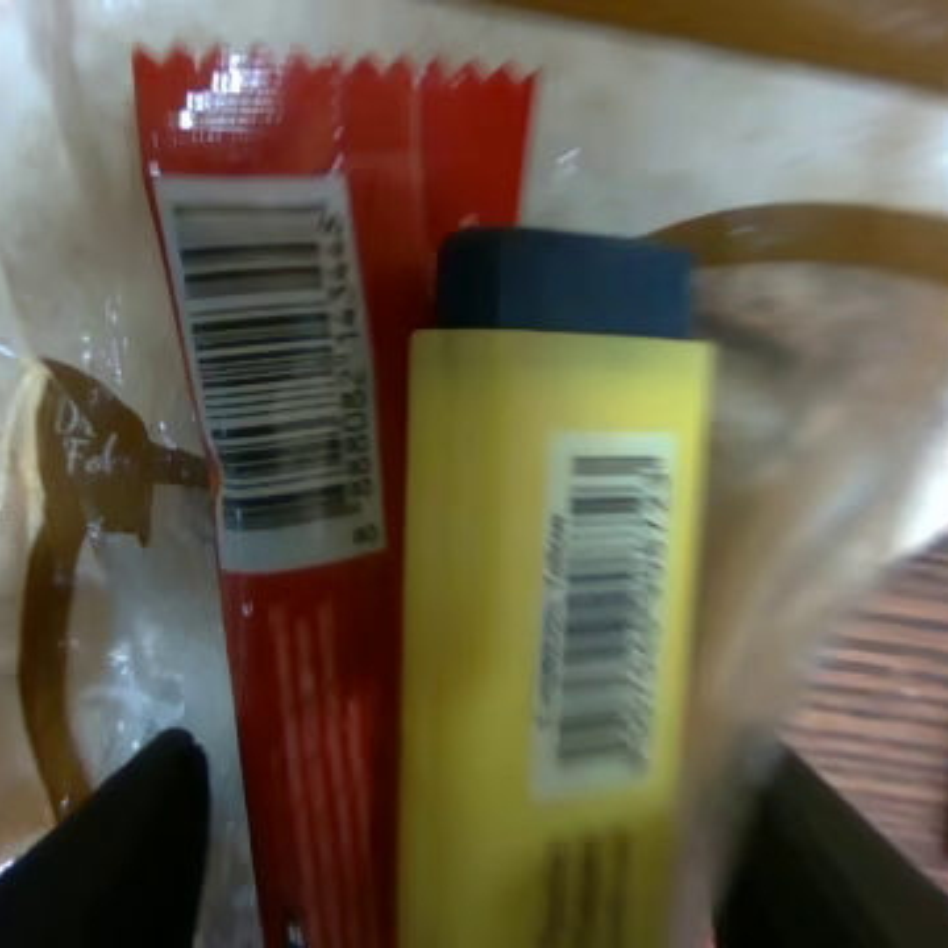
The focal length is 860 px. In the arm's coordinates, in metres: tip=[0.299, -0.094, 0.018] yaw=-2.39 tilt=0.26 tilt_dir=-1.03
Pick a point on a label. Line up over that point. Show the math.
Label: at (259, 233)
Where the gripper would land: (431, 779)
Gap right in the image ≈ -0.015 m
Gap up in the image ≈ 0.057 m
Image right, in the arm's axes = (cos(yaw), sin(yaw)) = (cos(-2.39), sin(-2.39)) = (-0.731, -0.683)
Image up, in the arm's axes = (-sin(yaw), cos(yaw)) = (0.683, -0.731)
Move = gap right × image right + gap up × image up = -0.015 × (-0.731, -0.683) + 0.057 × (0.683, -0.731) = (0.050, -0.031) m
Goal = tip + move = (0.299, -0.094) + (0.050, -0.031) = (0.349, -0.125) m
Distance to move = √(0.050² + (-0.031)²) = 0.059 m
Lined up before moving (within 0.02 m)? 0.059 ≥ 0.02, so no
